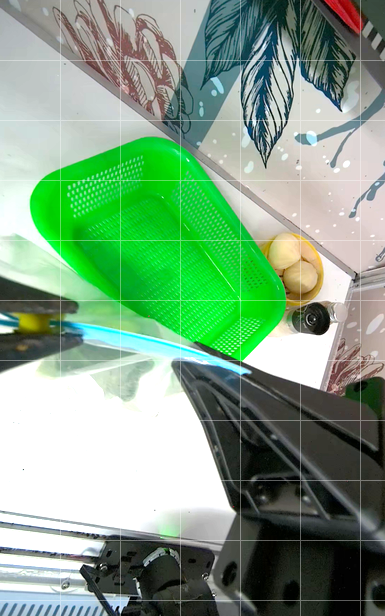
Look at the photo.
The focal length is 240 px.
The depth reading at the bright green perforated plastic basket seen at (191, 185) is seventeen inches.
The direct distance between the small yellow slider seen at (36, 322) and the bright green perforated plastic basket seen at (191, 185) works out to seventeen inches.
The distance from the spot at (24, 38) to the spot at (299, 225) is twenty-five inches.
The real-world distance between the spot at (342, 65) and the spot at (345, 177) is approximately eight inches.
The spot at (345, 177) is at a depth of twenty-one inches.
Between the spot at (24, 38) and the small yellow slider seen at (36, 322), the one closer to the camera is the small yellow slider seen at (36, 322).
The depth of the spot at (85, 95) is nineteen inches.
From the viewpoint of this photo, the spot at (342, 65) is fifteen inches away.
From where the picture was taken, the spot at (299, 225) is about twenty-six inches away.
